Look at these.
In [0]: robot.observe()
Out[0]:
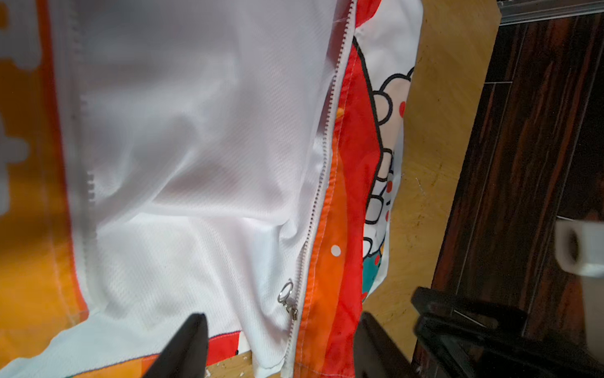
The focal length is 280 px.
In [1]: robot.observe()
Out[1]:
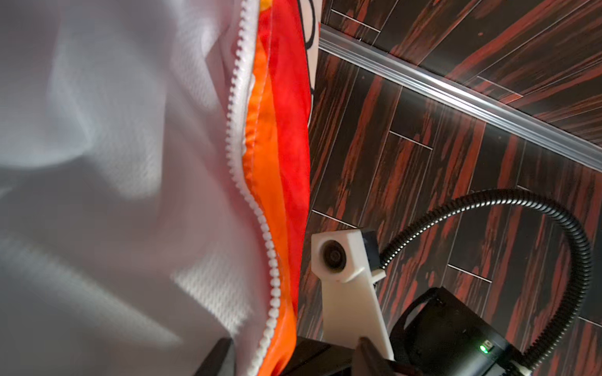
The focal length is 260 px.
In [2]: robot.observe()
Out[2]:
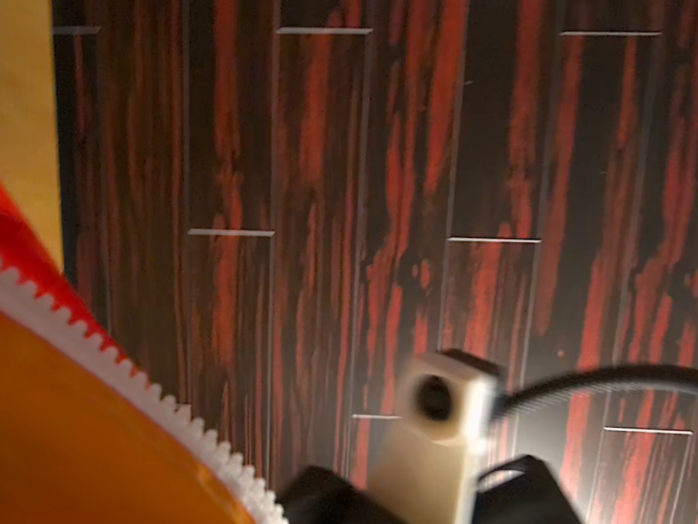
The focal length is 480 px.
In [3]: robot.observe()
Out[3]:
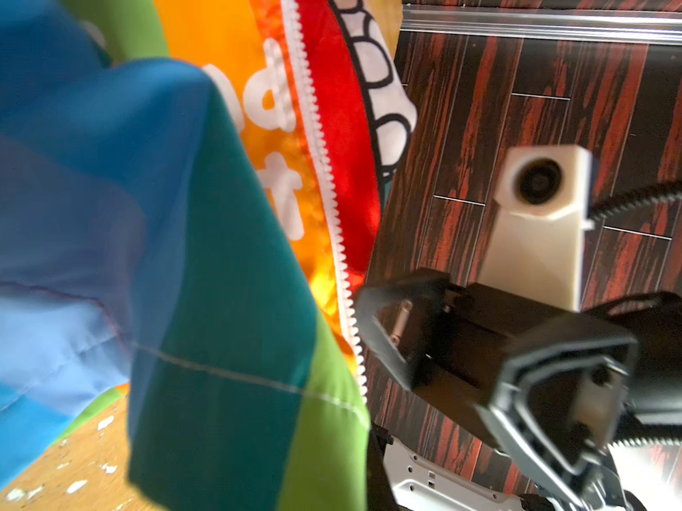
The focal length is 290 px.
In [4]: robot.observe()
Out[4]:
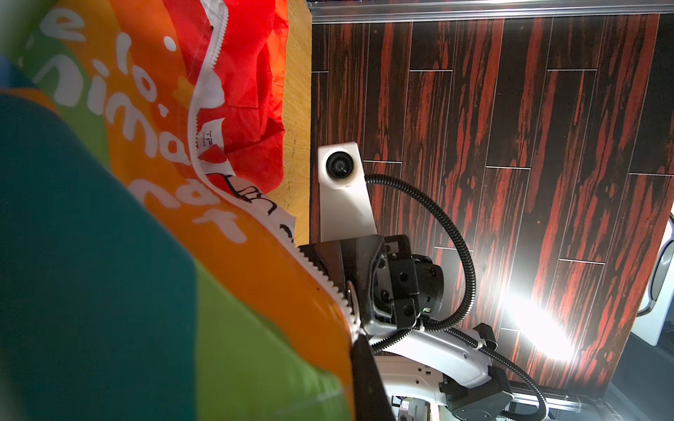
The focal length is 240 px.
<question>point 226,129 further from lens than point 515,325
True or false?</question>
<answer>false</answer>
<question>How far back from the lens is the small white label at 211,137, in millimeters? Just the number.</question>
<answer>269</answer>
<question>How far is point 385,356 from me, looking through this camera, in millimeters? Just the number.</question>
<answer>446</answer>
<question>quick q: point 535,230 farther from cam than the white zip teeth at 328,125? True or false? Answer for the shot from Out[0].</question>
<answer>true</answer>
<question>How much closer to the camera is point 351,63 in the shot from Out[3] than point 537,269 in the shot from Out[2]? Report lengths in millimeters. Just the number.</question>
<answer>502</answer>
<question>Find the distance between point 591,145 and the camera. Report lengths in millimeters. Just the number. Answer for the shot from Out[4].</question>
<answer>600</answer>
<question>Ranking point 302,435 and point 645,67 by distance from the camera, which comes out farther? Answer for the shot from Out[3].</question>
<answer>point 645,67</answer>
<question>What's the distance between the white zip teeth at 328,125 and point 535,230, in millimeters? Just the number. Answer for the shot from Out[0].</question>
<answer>531</answer>
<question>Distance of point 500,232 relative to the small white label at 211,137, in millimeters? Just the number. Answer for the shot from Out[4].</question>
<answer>723</answer>
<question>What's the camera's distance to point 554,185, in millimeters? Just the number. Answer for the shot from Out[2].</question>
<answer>655</answer>
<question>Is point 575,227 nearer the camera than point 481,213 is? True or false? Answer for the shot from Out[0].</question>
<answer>true</answer>
